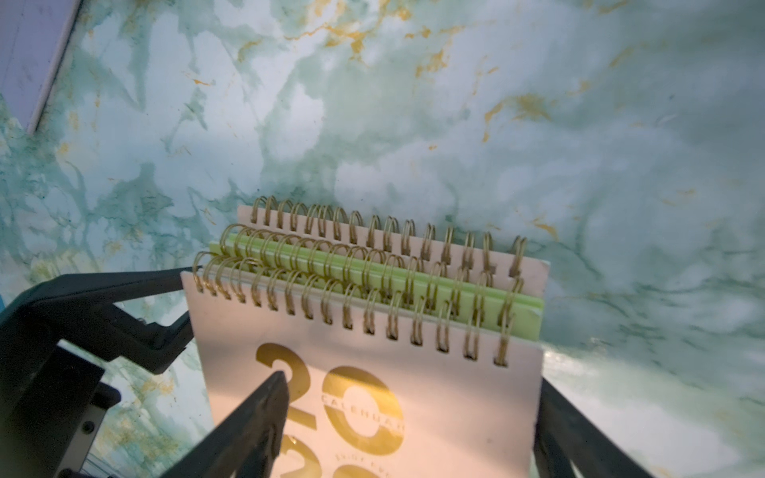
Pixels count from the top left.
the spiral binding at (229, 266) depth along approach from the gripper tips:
37mm
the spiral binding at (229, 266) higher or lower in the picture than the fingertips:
higher
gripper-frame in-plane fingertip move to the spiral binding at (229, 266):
left by 76mm, then up by 23mm
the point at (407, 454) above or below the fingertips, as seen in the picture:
below
